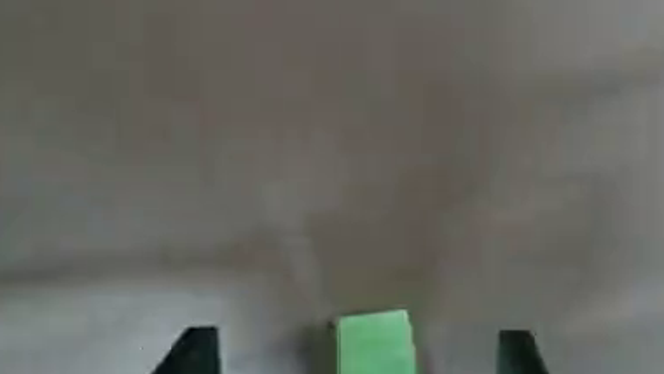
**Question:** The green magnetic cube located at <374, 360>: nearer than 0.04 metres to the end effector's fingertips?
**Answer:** Yes.

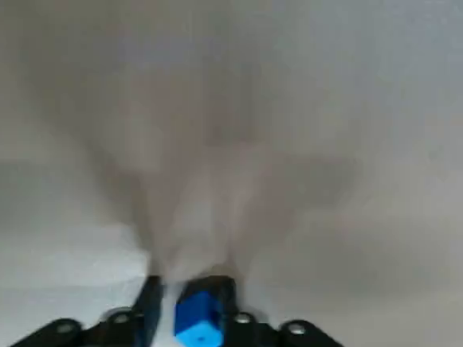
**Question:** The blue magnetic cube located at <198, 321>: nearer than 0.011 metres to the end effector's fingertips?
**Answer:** No.

